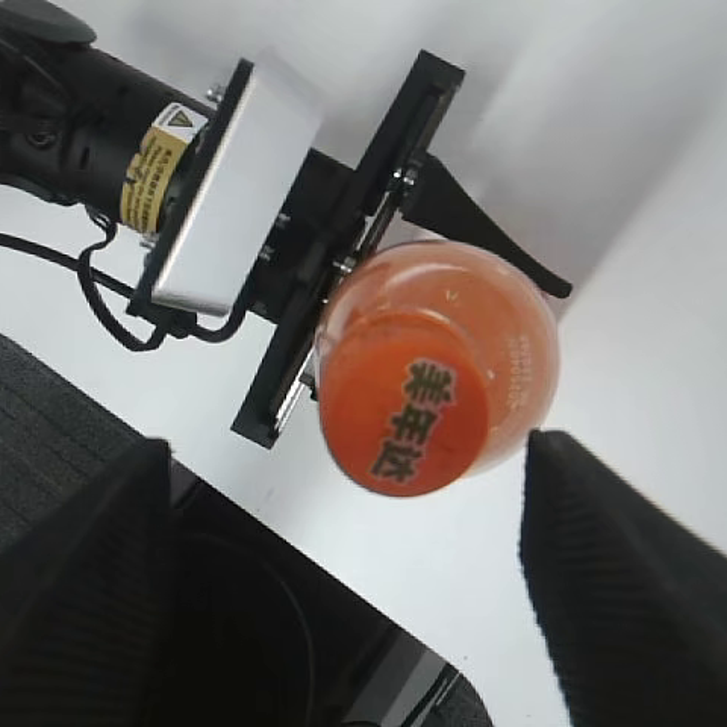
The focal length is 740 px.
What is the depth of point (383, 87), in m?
0.354
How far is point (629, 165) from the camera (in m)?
0.331
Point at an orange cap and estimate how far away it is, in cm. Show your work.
Position in the image: (402, 386)
Edges: (393, 314), (413, 493)
Apparent size = √((413 − 393)² + (493 − 314)²) = 180 px
Physical size ≈ 3.1 cm
Depth = focal length × physical size ÷ apparent size = 740 × 3.1 ÷ 180 = 12.7 cm
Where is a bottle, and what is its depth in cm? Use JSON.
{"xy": [438, 341], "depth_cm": 12.7}
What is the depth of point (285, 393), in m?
0.292
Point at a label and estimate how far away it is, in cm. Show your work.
Position in the image: (176, 127)
Edges: (130, 226), (185, 106)
Apparent size = √((185 − 130)² + (226 − 106)²) = 132 px
Physical size ≈ 4.8 cm
Depth = focal length × physical size ÷ apparent size = 740 × 4.8 ÷ 132 = 26.9 cm
